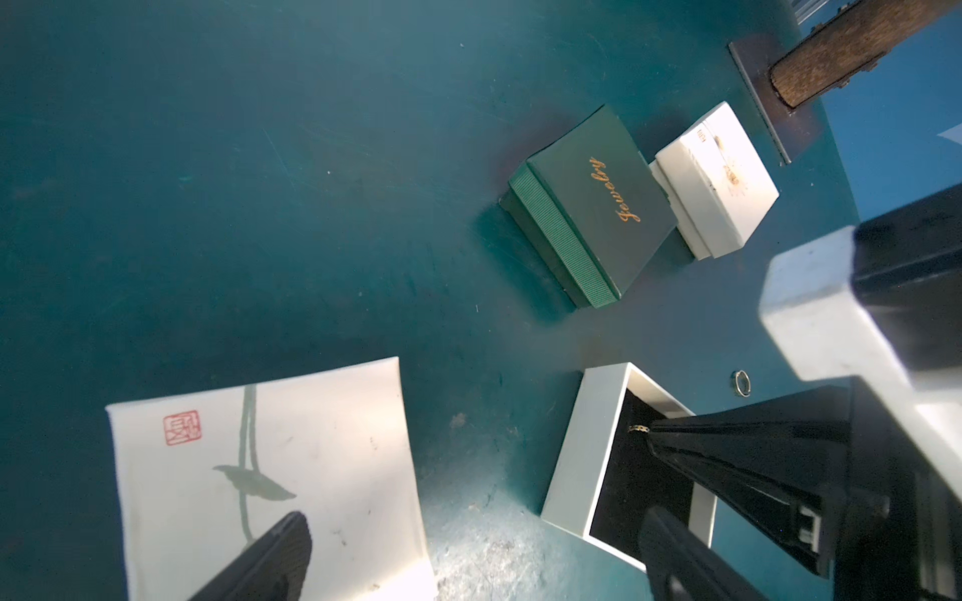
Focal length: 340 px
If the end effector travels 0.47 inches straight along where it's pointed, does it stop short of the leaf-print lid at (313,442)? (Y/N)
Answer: Y
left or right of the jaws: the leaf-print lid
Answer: left
